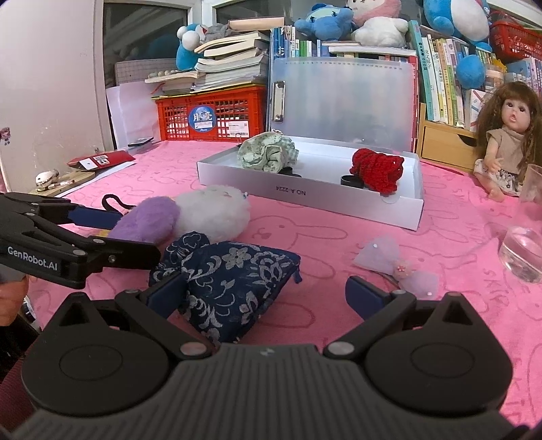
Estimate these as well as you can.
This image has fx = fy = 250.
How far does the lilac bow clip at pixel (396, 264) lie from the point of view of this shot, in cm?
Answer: The depth is 17.0 cm.
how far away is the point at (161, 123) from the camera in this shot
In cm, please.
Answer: 73.7 cm.
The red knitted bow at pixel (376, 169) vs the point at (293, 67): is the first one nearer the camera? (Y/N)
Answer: Y.
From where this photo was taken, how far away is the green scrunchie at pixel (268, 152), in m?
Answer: 0.349 m, roughly.
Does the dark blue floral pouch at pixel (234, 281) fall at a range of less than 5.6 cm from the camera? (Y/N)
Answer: N.
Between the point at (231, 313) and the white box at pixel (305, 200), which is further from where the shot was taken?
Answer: The white box at pixel (305, 200) is deeper.
